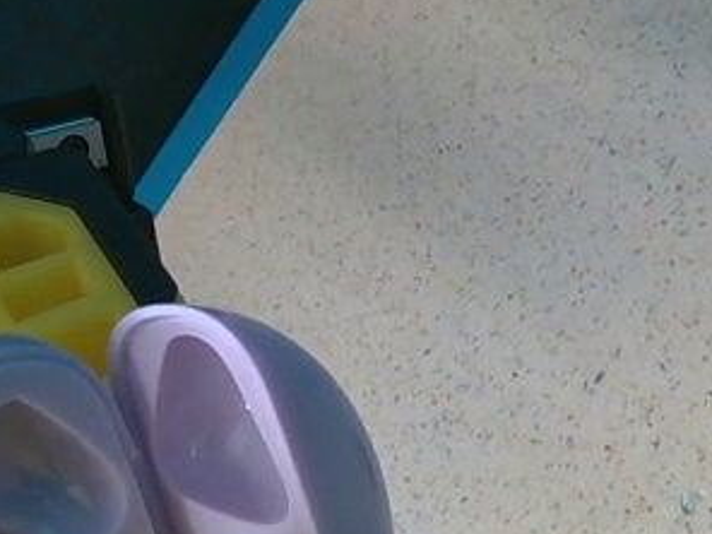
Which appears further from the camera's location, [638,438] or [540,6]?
[540,6]

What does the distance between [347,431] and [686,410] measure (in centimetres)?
28.9

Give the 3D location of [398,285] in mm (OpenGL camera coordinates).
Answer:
(21, -9, -483)

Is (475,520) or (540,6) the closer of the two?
(475,520)

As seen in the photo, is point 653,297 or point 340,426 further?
point 653,297

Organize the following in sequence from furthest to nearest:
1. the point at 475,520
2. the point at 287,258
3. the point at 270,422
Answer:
the point at 287,258
the point at 475,520
the point at 270,422

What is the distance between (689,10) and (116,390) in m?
0.39

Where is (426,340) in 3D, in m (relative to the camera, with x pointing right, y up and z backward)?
(0.034, -0.035, -0.452)

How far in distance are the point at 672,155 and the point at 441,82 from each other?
0.535 feet

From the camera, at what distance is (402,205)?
1.659 ft

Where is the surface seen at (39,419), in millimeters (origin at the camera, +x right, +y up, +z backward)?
(-31, -15, -92)

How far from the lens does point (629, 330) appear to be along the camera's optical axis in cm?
37.8

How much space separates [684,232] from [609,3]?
141 mm

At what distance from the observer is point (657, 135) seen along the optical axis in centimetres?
40.7

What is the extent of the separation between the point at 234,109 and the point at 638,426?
412mm

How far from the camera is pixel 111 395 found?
0.10 meters

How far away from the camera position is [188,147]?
72.1 cm

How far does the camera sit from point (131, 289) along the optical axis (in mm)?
123

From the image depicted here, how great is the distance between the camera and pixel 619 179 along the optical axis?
41.2 cm

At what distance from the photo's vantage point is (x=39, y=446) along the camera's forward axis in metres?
0.09

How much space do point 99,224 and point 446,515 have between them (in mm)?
301

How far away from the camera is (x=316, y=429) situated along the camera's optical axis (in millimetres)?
85

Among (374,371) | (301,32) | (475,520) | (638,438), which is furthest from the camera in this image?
(301,32)
